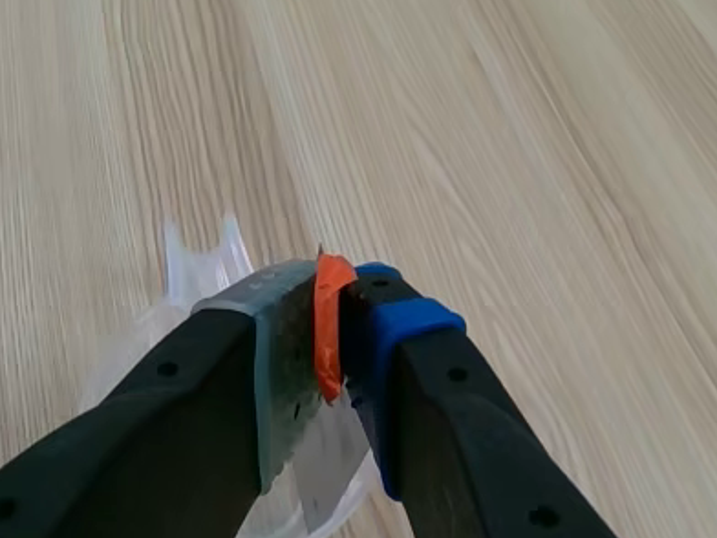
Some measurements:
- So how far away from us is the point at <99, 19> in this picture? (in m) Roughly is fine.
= 0.43
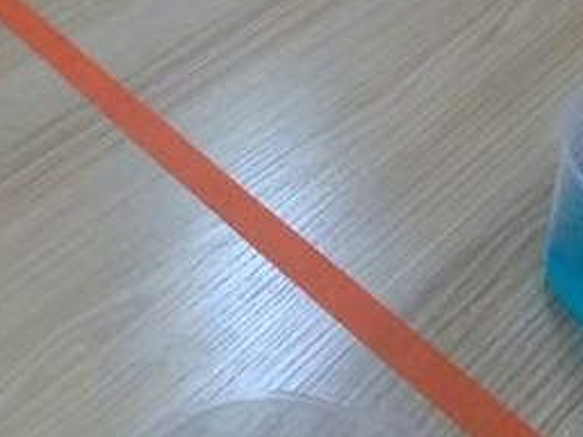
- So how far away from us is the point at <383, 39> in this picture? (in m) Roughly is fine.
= 0.50
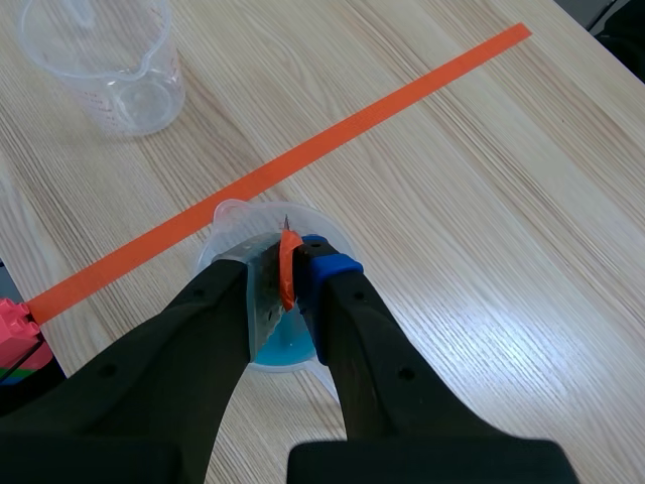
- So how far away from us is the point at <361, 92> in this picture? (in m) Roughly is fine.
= 0.37
